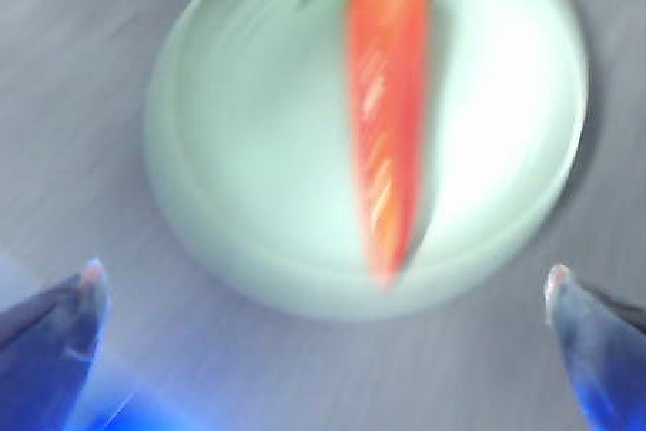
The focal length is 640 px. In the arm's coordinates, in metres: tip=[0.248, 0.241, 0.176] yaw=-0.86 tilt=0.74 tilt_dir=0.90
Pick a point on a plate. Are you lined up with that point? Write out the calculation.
Plate: at (237, 179)
Spot straight below the gripper: (391, 345)
Offset right in the image ≈ -0.073 m
Offset up in the image ≈ 0.079 m
Image right, in the arm's axes = (cos(yaw), sin(yaw)) = (cos(-0.86), sin(-0.86)) = (0.652, -0.758)
Image up, in the arm's axes = (-sin(yaw), cos(yaw)) = (0.758, 0.652)
Move = offset right × image right + offset up × image up = -0.073 × (0.652, -0.758) + 0.079 × (0.758, 0.652) = (0.012, 0.107) m
Goal = tip + move = (0.248, 0.241) + (0.012, 0.107) = (0.260, 0.348) m
Length of the move = √(0.012² + 0.107²) = 0.108 m
Lined up (within 0.02 m)? 0.108 ≥ 0.02, so no
